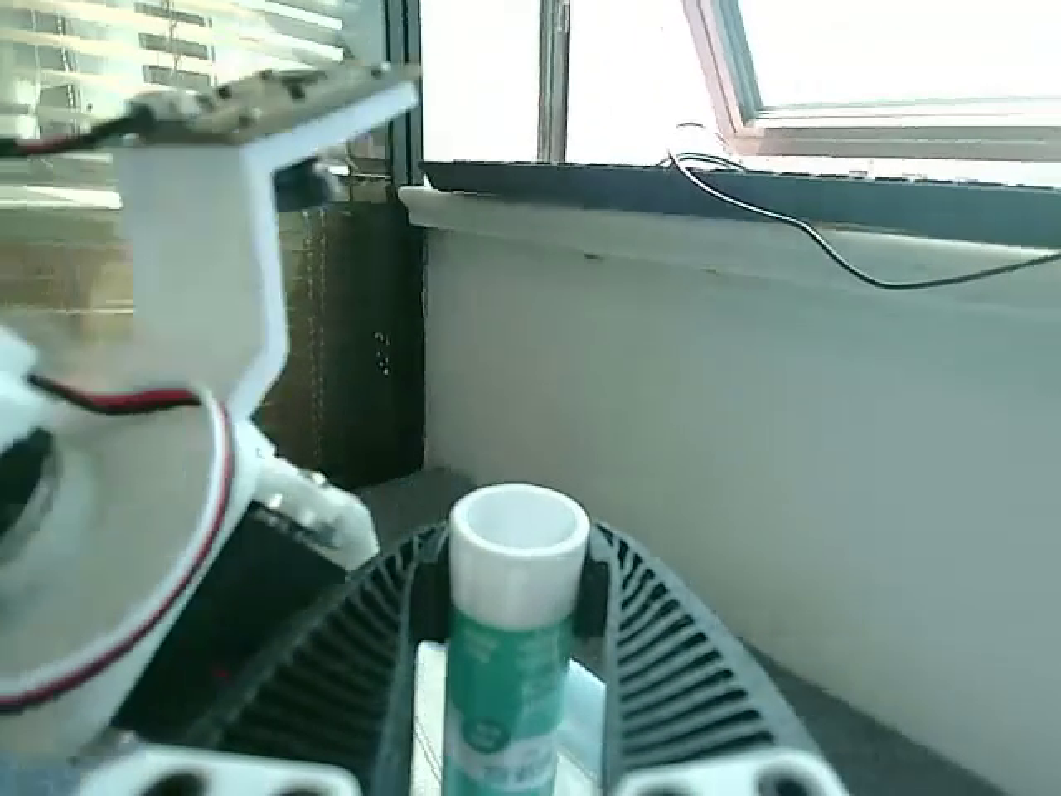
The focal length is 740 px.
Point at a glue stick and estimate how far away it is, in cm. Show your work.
Pixel: (511, 665)
Opposite edges: (449, 638), (570, 641)
Size in the image = sqrt((570 - 449)**2 + (641 - 638)**2) = 121 px
True size ~ 1.9 cm
Depth = focal length * true size / size in the image = 740 * 1.9 / 121 = 11.6 cm
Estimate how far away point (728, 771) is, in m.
0.073
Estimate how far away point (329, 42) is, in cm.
55.3
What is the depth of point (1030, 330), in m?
0.328
